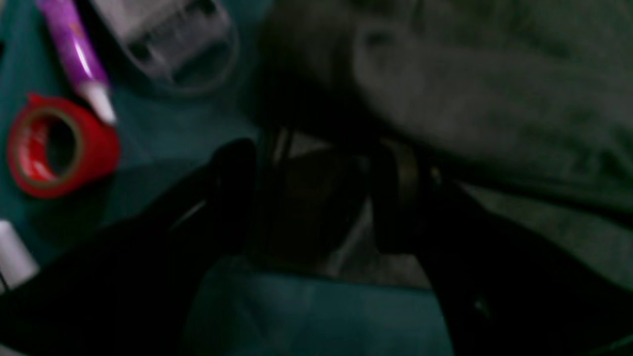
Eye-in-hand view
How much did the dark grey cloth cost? The photo can't tell us what the cloth cost.
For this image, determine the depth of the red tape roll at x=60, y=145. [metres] 0.134 m.
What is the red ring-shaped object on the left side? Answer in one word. Tape
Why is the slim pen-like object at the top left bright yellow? It isn't yellow; the slim pen-like object at the top left is purple with a pale end.
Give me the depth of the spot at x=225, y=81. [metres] 0.133 m.
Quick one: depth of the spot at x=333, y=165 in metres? 0.121 m.
